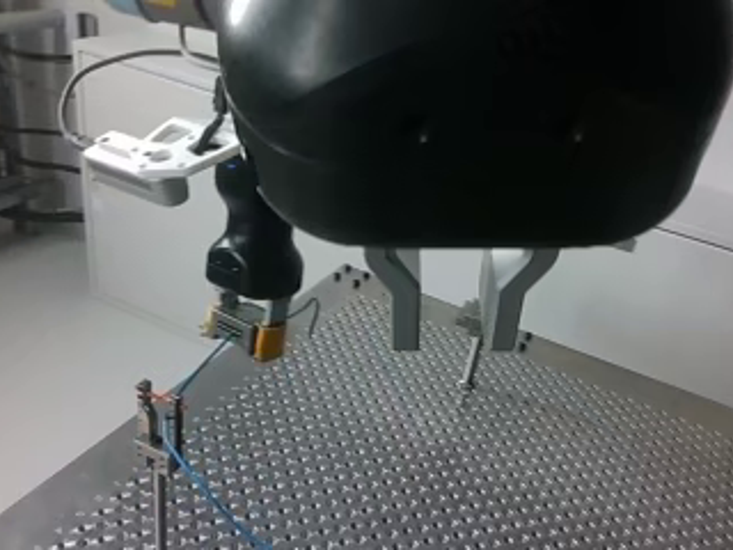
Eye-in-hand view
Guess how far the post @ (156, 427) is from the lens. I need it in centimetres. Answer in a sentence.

The distance from the camera to the post @ (156, 427) is 47.3 centimetres.

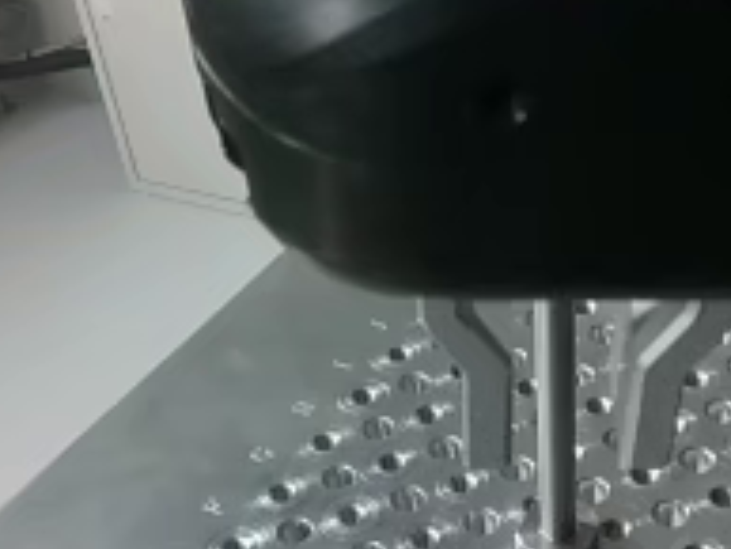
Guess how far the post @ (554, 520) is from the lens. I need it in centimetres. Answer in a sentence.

The distance from the camera to the post @ (554, 520) is 24.8 centimetres.

